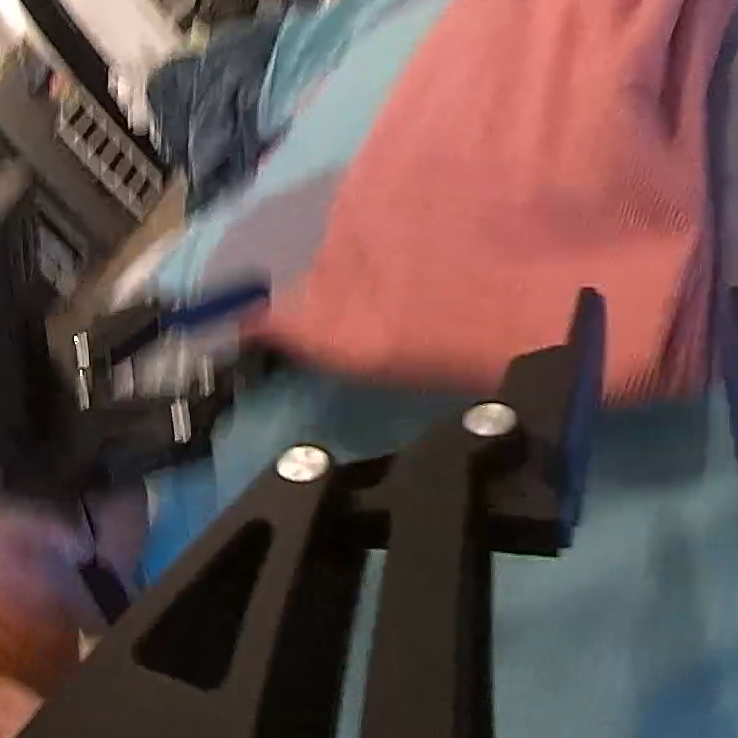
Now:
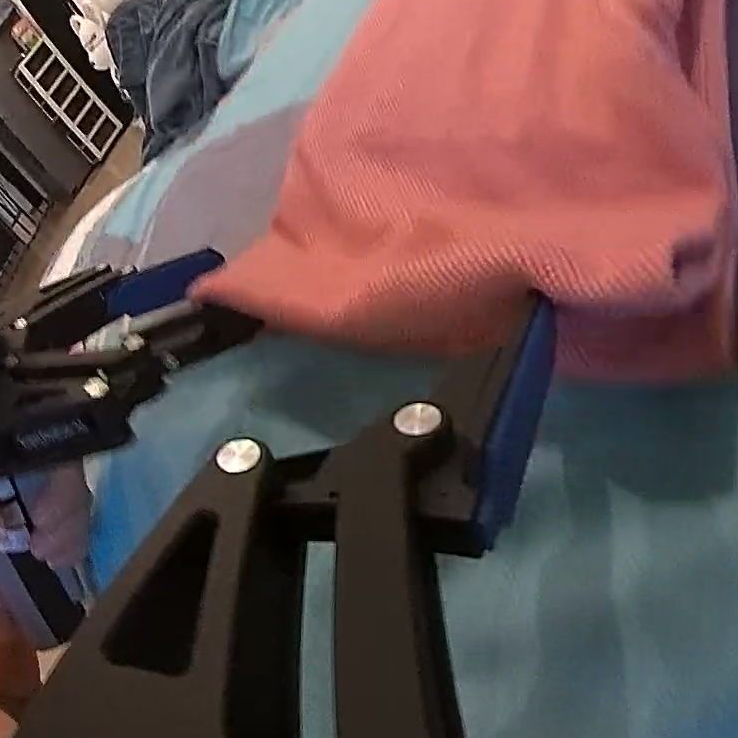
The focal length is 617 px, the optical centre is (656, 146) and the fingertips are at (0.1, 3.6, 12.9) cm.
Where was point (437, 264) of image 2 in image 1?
[458, 310]
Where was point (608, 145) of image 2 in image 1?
[602, 202]
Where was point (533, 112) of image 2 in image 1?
[540, 173]
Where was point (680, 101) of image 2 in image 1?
[664, 161]
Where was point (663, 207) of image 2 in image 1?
[647, 256]
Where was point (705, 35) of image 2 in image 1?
[687, 100]
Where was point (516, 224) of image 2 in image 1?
[524, 273]
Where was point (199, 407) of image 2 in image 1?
[252, 434]
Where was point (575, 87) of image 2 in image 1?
[575, 150]
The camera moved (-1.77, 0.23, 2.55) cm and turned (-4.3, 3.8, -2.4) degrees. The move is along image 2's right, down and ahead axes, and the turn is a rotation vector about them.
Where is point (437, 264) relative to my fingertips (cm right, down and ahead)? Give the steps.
Same point in image 1: (458, 310)
Lens distortion: too large to triangulate
Depth ~ 12.9 cm
Right of the camera ~ -4.9 cm
Down from the camera ~ 2.6 cm
From the fingertips = (right, down, depth) - fingertips = (-4.9, 2.6, 12.9) - (0.1, 3.6, 12.9) = (-5.0, -1.0, 0.0) cm
Between the fingers? maybe
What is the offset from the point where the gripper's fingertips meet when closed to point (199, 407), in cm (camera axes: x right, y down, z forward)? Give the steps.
Same point in image 1: (252, 434)
Lens distortion: too large to triangulate
Depth ~ 18.1 cm
Right of the camera ~ -18.5 cm
Down from the camera ~ 10.5 cm
From the fingertips = (right, down, depth) - fingertips = (-18.5, 10.5, 18.1) - (0.1, 3.6, 12.9) = (-18.6, 6.9, 5.2) cm
Between the fingers? no
